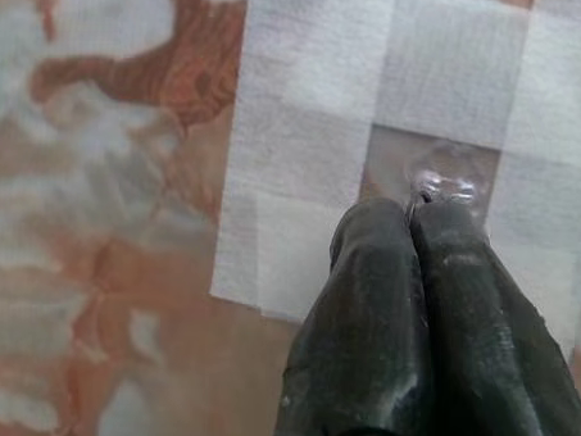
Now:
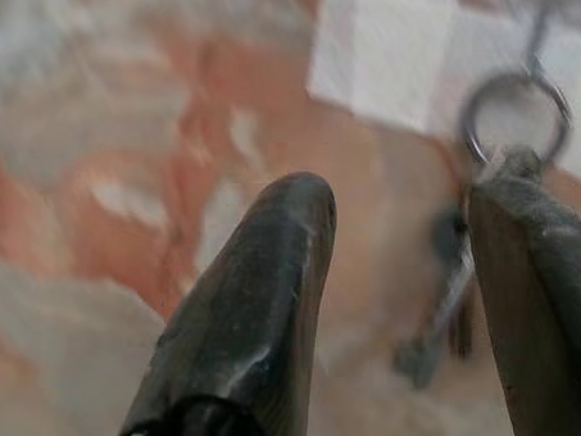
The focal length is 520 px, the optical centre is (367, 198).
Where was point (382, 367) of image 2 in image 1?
out of view
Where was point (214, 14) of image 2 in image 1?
[109, 221]
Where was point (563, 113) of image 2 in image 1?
hidden
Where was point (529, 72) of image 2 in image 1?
hidden
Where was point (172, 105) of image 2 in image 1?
[64, 309]
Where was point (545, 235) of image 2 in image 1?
on the gripper
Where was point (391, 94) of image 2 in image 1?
[296, 292]
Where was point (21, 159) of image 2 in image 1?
out of view
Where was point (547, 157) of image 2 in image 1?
hidden
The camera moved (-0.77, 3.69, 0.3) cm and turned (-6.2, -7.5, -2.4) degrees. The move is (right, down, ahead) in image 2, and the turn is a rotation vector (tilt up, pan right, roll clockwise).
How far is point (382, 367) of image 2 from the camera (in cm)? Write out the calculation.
Same point in image 1: out of view, so can't triangulate
Depth ~ 16.8 cm
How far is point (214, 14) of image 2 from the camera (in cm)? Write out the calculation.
Same point in image 1: (109, 221)
Lens distortion: small
Corrected for the turn = (109, 221) rotated by (6.2, 7.5, 2.4) degrees = (189, 156)
Parallax in y = 156 - 14 = 142 px
Pixels from centre = 156 - 198 = -42 px
Depth = (focal length * move down - pixels from centre * move ahead) / parallax = (520 * 3.69 - (-42) * 0.3) / 142 = (1918.8 - (-12.6)) / 142 = 1931.4 / 142 = 13.6 cm
